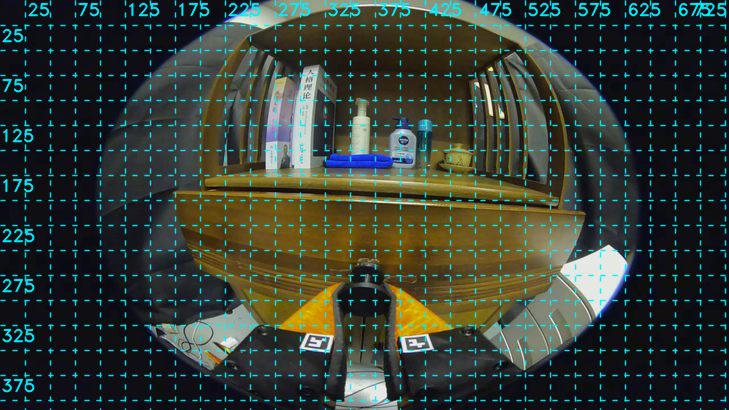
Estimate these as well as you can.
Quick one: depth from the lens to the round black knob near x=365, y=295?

121 mm

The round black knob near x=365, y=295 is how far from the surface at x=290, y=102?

416 mm

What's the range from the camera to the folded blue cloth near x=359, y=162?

356 mm

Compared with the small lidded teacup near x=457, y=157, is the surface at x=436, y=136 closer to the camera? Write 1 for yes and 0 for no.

0

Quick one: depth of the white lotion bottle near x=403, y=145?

388 mm

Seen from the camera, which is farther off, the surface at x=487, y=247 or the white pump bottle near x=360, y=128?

the white pump bottle near x=360, y=128

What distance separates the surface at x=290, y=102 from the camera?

305 mm

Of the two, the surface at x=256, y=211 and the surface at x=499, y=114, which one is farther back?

the surface at x=499, y=114

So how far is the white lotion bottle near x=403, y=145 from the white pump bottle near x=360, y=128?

108 mm

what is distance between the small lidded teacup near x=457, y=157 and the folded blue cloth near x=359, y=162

244 mm

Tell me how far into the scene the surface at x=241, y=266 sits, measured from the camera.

193 mm

